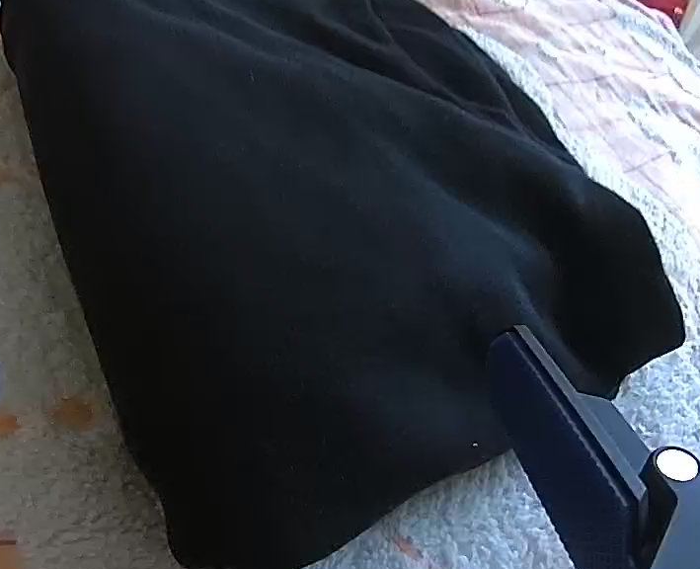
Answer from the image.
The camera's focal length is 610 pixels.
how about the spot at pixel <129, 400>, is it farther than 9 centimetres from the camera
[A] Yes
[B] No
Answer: [A]
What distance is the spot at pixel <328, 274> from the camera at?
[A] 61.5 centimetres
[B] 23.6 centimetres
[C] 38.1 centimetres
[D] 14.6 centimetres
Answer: [D]
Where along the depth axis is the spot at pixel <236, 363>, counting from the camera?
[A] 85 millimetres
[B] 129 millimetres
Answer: [B]
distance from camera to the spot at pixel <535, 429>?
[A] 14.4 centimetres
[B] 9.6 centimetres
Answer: [B]
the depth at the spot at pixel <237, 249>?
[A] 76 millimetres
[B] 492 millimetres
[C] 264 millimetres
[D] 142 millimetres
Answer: [D]
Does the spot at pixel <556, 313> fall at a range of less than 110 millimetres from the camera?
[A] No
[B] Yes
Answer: [A]
